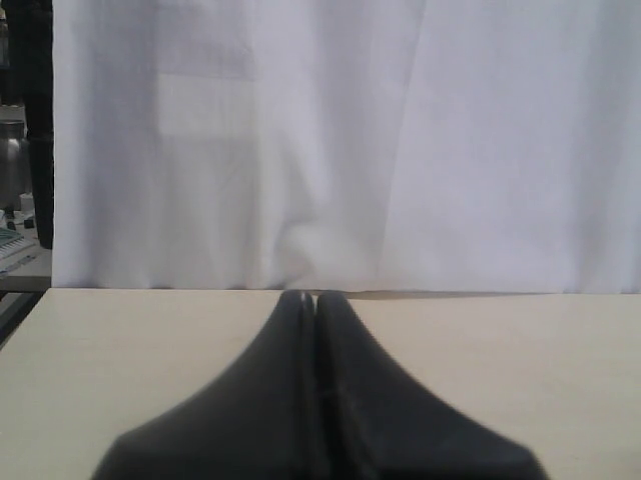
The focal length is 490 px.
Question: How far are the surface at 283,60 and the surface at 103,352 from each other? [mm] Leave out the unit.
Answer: 376

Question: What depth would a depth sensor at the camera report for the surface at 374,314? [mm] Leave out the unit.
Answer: 627

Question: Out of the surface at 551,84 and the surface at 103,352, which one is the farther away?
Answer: surface at 551,84

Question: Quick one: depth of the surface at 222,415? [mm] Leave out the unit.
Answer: 64

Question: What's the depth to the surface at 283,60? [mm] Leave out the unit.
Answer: 578

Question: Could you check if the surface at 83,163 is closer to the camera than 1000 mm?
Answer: yes

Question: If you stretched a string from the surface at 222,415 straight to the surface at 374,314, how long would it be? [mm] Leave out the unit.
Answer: 577

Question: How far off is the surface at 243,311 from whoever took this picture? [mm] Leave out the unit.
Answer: 609

